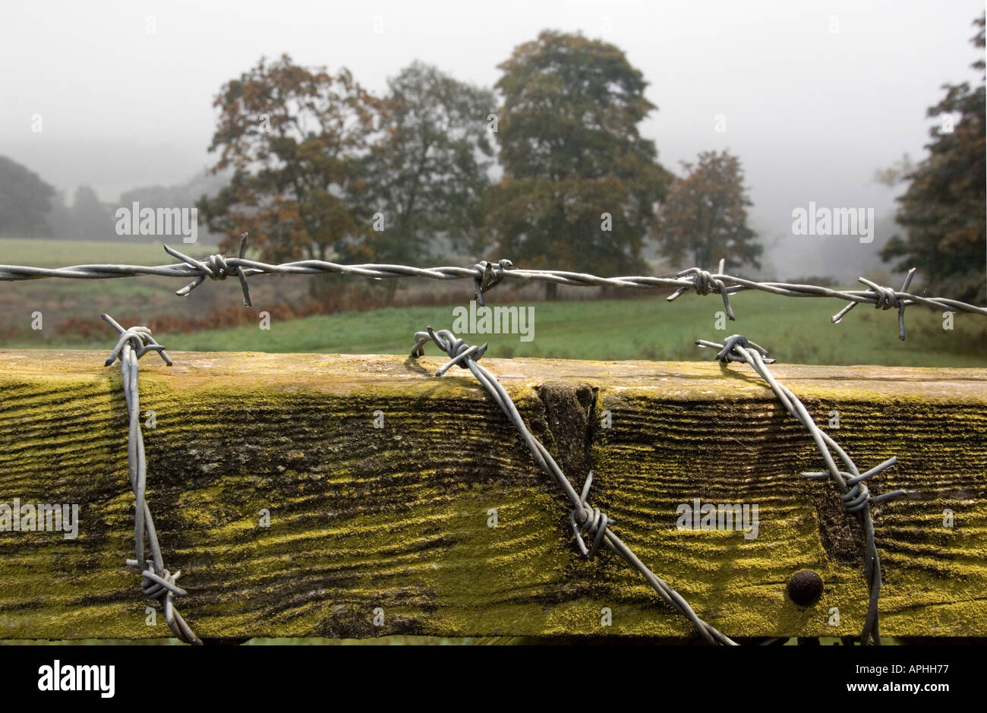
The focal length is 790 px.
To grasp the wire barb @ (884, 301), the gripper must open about 1.4 inches.
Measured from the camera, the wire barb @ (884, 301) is 13.6 inches away.
